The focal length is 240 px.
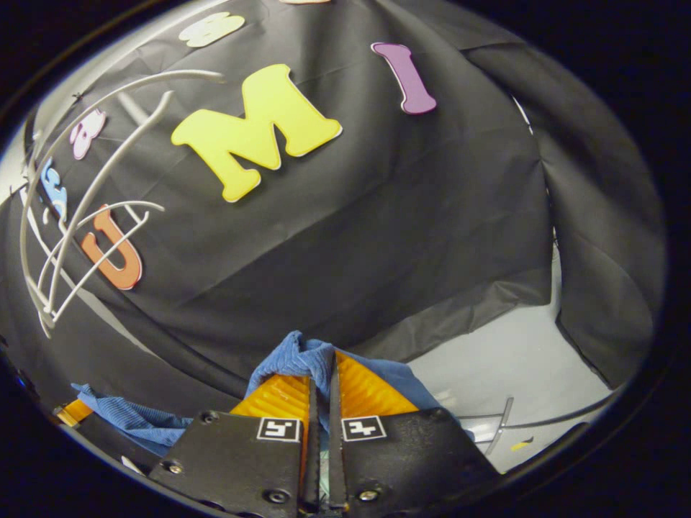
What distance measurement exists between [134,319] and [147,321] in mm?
75

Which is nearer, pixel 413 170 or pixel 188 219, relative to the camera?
pixel 188 219

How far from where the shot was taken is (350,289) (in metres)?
0.734

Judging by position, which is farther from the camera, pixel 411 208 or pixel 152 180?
pixel 411 208

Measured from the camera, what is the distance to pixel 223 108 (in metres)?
0.372

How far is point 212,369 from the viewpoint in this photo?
80.0 cm

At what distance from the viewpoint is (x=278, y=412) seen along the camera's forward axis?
0.072 meters

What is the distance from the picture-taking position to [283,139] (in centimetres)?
44.8

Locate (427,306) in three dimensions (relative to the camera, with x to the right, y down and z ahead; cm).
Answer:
(37.3, 23.5, 96.8)

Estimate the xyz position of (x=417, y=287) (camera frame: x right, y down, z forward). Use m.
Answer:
(0.283, 0.123, 0.861)

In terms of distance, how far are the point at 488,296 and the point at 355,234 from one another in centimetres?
80.9

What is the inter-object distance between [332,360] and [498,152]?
2.725 feet

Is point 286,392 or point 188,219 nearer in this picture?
point 286,392

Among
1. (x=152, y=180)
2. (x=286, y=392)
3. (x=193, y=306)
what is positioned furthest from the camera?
(x=193, y=306)

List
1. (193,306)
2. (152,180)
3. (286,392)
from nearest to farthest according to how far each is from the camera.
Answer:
1. (286,392)
2. (152,180)
3. (193,306)

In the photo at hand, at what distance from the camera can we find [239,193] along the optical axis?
49.6 cm

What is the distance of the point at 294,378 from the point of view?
0.105m

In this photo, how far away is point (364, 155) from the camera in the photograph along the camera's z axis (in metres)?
0.514

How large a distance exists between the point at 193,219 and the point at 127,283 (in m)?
0.429

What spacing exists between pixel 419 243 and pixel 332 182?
0.370 meters

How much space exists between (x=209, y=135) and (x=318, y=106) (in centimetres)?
26.9

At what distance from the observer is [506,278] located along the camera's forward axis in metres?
0.909

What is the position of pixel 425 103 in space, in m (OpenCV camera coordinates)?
(0.240, -0.490, 0.475)
